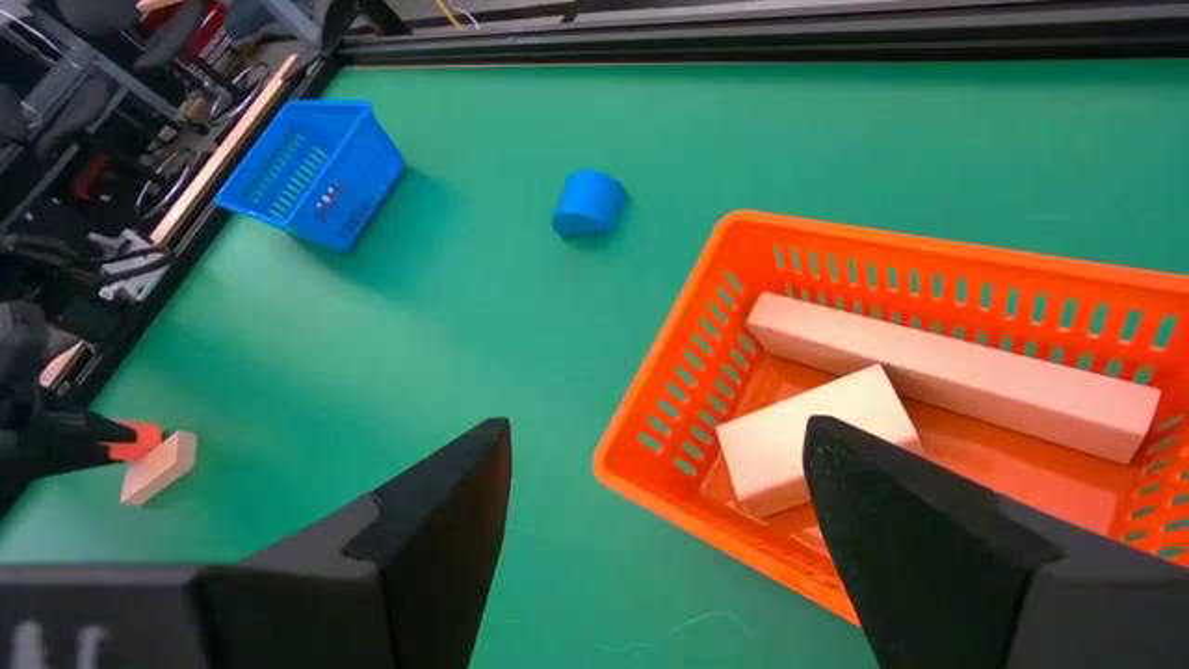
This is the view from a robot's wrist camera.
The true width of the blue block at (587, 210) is 1.3 inches.
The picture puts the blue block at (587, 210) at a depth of 12.8 inches.
